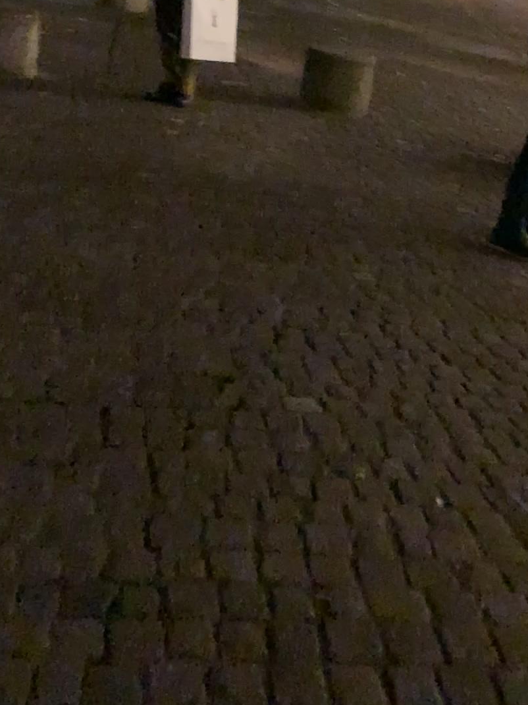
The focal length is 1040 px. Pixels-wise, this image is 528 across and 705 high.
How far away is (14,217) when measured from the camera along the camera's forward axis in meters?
3.98

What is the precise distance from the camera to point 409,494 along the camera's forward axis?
245cm

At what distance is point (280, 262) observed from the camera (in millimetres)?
3909

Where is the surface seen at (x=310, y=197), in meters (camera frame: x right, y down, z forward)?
(0.21, -0.71, 4.77)

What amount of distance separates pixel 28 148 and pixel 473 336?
8.19 ft

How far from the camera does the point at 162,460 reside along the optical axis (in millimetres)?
2448

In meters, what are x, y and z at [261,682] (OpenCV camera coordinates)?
(0.00, 0.56, 1.80)

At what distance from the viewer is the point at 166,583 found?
6.61 ft

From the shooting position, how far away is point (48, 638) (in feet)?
6.01

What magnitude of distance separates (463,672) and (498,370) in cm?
149

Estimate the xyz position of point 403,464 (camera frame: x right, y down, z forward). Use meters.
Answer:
(0.35, 0.28, 2.59)

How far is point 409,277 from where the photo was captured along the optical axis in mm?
3949

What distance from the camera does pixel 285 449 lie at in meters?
2.57

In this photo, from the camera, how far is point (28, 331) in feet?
9.94
